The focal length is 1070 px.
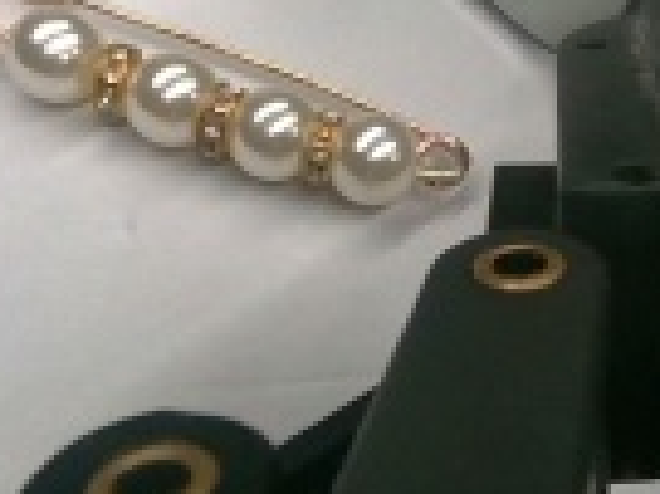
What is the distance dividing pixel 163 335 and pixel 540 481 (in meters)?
0.080

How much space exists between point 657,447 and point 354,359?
0.178 feet

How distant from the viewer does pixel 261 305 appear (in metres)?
0.134

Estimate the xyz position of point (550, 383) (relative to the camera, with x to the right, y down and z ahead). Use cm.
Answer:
(1.3, 0.8, 6.4)

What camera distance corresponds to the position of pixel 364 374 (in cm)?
13.0

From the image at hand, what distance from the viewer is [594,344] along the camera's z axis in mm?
67

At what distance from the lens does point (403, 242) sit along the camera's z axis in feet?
0.457

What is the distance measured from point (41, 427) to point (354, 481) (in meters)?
0.074

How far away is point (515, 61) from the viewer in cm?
15.6

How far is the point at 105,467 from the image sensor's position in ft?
0.220

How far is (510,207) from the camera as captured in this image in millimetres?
92

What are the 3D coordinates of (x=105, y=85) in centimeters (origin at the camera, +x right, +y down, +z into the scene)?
(-2.6, -2.0, 14.0)

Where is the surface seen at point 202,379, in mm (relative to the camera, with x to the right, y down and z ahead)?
(-13, 15, 129)

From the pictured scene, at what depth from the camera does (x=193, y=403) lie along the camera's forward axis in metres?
0.128

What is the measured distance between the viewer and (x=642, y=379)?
3.17 inches
